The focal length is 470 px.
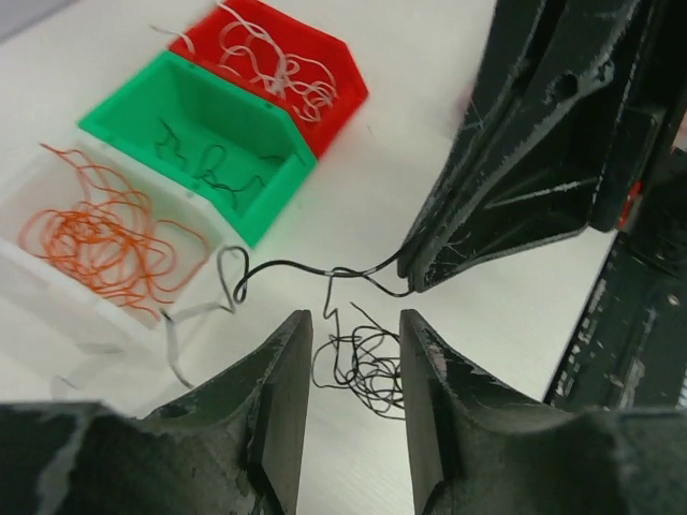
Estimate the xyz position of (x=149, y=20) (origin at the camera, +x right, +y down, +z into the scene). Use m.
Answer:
(-0.243, -0.298, 0.588)

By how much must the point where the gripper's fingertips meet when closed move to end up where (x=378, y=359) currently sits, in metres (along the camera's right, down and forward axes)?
(0.029, 0.076, 0.279)

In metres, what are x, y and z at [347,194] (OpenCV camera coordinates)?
(0.004, -0.068, 0.506)

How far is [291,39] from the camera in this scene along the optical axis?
0.516 meters

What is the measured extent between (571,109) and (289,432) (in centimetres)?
14.2

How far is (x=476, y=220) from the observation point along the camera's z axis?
0.166m

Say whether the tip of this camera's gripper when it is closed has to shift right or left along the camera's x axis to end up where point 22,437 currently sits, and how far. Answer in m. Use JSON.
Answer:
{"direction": "left", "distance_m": 0.026}

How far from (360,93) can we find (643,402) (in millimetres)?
434

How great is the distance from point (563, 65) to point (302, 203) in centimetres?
37.0

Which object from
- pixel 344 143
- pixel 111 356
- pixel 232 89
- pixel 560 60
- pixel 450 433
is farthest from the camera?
pixel 344 143

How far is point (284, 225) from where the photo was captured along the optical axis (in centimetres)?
47.9

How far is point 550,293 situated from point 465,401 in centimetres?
45.5

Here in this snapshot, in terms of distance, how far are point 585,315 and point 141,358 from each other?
0.436m

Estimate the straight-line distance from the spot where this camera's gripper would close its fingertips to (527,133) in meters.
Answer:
0.082

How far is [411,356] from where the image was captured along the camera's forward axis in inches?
4.65

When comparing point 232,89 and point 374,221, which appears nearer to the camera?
point 232,89

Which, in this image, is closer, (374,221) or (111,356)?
(111,356)

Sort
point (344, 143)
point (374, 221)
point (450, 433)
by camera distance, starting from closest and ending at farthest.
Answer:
1. point (450, 433)
2. point (374, 221)
3. point (344, 143)

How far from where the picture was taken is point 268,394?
0.083 m

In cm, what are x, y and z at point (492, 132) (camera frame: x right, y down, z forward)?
(5.1, -4.3, 15.8)

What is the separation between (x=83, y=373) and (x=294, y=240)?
0.219 meters

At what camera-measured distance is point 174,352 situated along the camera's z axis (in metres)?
0.410

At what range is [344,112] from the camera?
507 millimetres

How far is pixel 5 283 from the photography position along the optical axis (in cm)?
42.0

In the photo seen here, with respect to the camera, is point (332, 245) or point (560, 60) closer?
point (560, 60)

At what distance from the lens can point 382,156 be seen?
53.5 centimetres

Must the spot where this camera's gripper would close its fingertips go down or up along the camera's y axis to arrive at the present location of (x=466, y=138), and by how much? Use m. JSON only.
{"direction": "up", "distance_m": 0.061}
